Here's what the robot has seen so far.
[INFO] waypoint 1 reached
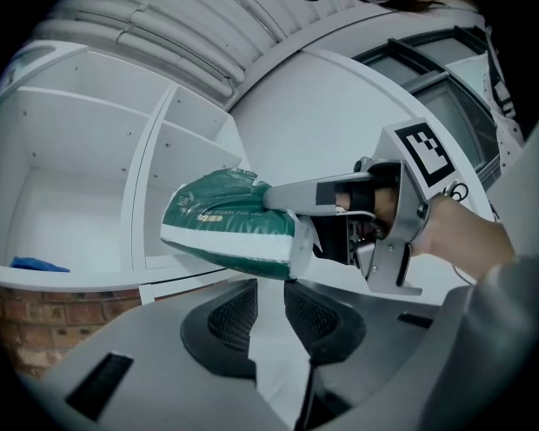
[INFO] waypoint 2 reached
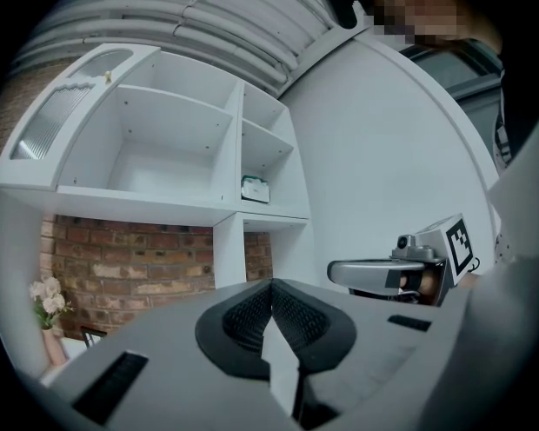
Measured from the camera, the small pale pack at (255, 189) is 34.2 cm away.
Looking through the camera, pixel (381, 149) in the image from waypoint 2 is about 50.0 cm away.
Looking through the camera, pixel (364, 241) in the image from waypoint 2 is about 56.1 cm away.
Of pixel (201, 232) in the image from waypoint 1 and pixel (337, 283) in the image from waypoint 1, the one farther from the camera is pixel (337, 283) in the image from waypoint 1.
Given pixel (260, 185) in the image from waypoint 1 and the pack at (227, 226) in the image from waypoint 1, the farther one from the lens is pixel (260, 185) in the image from waypoint 1.
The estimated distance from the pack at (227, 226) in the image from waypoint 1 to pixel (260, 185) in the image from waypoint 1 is 6.0 cm.
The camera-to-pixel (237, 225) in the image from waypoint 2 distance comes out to 29.8 cm.
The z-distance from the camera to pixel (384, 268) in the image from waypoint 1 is 8.5 cm.
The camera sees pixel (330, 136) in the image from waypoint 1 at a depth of 56.3 cm.
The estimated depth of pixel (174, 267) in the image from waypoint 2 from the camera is 41.0 cm.
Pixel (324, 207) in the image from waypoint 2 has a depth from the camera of 75.7 cm.
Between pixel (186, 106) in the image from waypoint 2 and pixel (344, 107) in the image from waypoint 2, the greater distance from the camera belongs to pixel (344, 107) in the image from waypoint 2.
